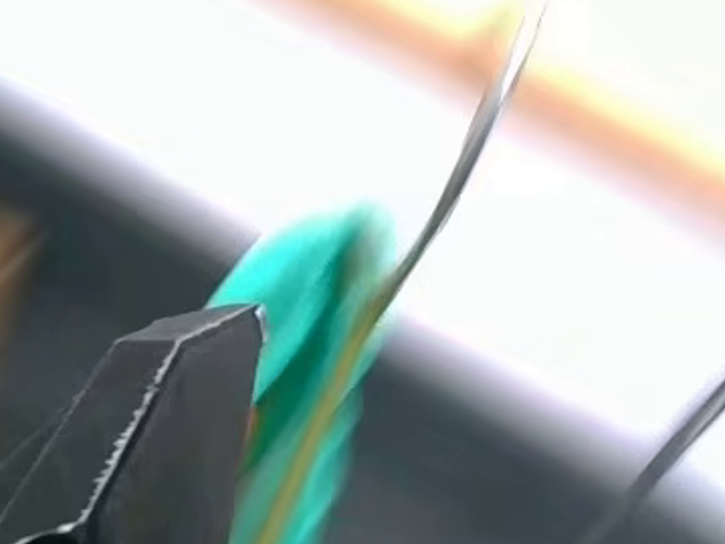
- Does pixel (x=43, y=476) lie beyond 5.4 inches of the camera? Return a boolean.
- false
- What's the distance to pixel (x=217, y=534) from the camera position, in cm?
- about 8.5 centimetres
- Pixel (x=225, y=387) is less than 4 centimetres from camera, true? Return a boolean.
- false
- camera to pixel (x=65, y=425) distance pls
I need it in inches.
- about 2.8 inches
